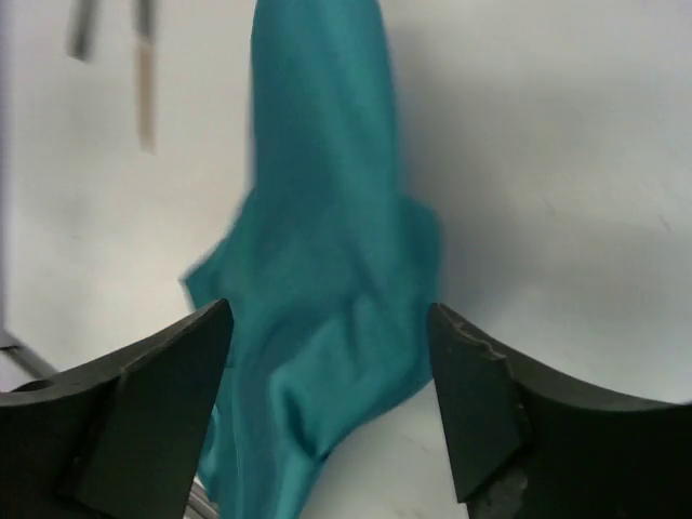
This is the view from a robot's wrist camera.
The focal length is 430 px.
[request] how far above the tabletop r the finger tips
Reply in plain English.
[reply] The tips are 143 millimeters up.
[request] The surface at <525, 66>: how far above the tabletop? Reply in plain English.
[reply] Its height is 0 millimeters.
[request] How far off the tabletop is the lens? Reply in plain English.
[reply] The camera is at 261 millimeters.
